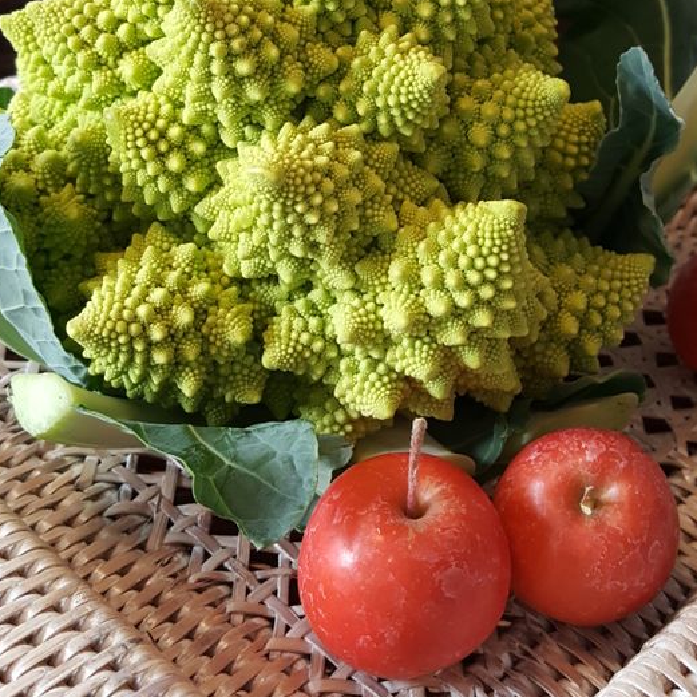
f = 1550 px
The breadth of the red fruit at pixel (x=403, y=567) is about 4.3cm.
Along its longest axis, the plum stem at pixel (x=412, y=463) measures 1.9cm.
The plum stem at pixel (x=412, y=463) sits 30.3cm from the camera.
